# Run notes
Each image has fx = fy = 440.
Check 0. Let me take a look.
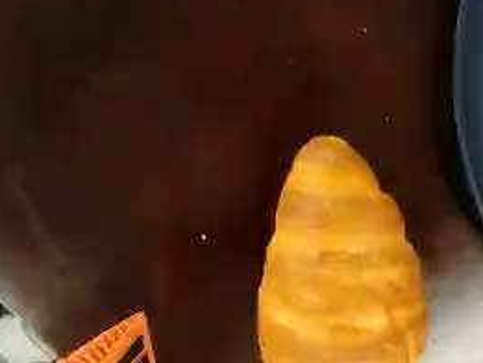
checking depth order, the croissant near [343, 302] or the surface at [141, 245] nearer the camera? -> the croissant near [343, 302]
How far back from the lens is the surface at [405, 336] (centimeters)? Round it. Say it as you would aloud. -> fifteen centimetres
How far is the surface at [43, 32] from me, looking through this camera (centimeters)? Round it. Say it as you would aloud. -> eighteen centimetres
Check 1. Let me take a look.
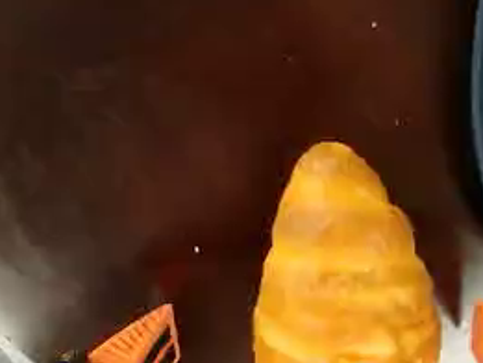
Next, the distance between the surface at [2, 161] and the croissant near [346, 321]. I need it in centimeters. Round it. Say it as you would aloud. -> fourteen centimetres
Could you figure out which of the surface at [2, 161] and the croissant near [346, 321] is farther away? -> the surface at [2, 161]
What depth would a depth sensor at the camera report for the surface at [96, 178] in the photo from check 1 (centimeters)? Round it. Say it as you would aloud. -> eighteen centimetres
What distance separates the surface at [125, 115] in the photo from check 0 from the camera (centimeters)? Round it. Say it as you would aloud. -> nineteen centimetres
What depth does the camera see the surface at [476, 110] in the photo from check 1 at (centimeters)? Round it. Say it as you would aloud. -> fourteen centimetres
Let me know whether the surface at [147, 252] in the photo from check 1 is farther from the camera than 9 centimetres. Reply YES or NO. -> YES
